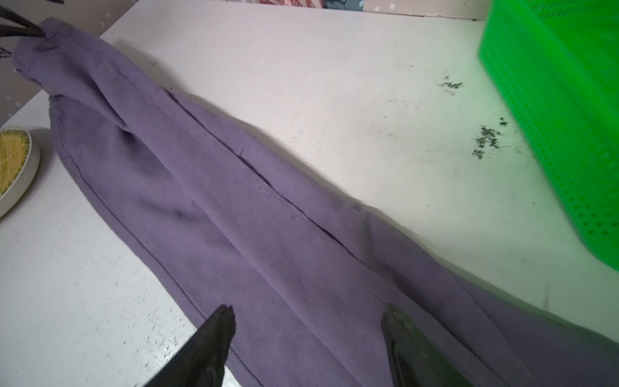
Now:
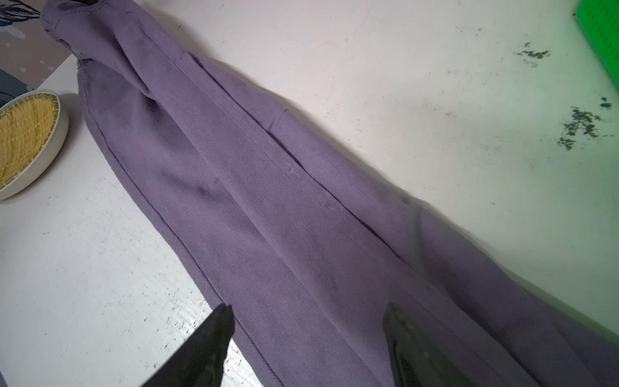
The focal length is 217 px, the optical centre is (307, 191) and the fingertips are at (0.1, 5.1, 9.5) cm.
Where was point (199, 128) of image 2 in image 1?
[176, 156]
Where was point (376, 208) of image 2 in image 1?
[332, 216]
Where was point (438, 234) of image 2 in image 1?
[384, 234]
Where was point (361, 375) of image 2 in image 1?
[328, 362]
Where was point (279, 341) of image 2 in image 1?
[255, 343]
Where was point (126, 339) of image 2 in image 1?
[105, 364]
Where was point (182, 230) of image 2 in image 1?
[161, 252]
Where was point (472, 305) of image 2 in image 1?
[412, 288]
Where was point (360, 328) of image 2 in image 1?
[325, 320]
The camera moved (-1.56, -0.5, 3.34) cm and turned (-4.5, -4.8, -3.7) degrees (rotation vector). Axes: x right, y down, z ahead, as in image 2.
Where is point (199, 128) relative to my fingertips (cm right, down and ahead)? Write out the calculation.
In image 1: (176, 156)
Lens distortion: small
Corrected for the turn = (176, 156) rotated by (4.5, 4.8, 3.7) degrees = (201, 133)
Disparity in y = 133 - 128 = 5 px, too small to triangulate
Depth by eye ~ 25.4 cm
Right of the camera ~ -12.6 cm
Down from the camera ~ -6.9 cm
From the fingertips = (right, down, depth) - fingertips = (-12.6, -6.9, 25.4) - (0.1, 5.1, 9.5) = (-12.7, -12.0, 15.9) cm
Would closing now pinch that exact spot? no
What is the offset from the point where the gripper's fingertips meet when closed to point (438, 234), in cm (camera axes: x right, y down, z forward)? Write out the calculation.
In image 1: (384, 234)
Lens distortion: small
Corrected for the turn = (384, 234) rotated by (4.5, 4.8, 3.7) degrees = (401, 223)
Disparity in x = 401 - 438 = -37 px
Pixels from centre = 401 - 307 = 94 px
Depth = (focal length * move right - pixels from centre * move ahead) / disparity = (217 * (-1.56) - 94 * 3.34) / (-37) = (-338.52 - 313.96) / (-37) = -652.48 / (-37) = 17.6 cm
Right of the camera ~ 10.6 cm
Down from the camera ~ 3.3 cm
From the fingertips = (right, down, depth) - fingertips = (10.6, 3.3, 17.6) - (0.1, 5.1, 9.5) = (10.5, -1.8, 8.1) cm
Would closing now pinch that exact spot? no
